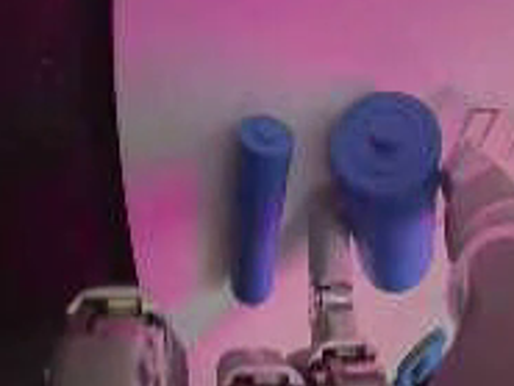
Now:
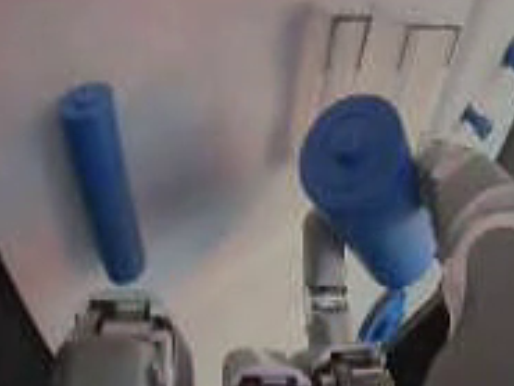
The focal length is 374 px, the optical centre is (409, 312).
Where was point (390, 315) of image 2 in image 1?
[430, 359]
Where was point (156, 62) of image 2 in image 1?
[320, 111]
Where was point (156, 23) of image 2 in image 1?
[330, 76]
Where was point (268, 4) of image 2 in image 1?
[419, 80]
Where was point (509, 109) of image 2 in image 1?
out of view
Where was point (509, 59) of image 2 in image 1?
out of view
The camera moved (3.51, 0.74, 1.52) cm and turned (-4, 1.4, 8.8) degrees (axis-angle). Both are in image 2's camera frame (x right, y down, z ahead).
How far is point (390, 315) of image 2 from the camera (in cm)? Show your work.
Same point in image 1: (430, 359)
Lens distortion: too large to triangulate
Estimated depth ≈ 36.8 cm
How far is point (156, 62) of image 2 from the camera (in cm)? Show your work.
Same point in image 1: (320, 111)
Lens distortion: too large to triangulate
Estimated depth ≈ 8.2 cm
